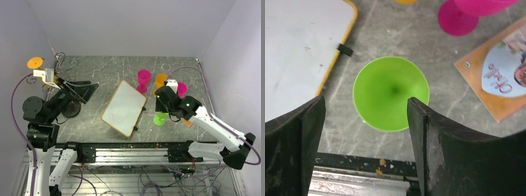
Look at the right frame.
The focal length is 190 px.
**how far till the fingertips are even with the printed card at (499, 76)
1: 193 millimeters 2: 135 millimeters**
2: 135 millimeters

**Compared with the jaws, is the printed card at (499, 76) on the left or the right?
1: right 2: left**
1: right

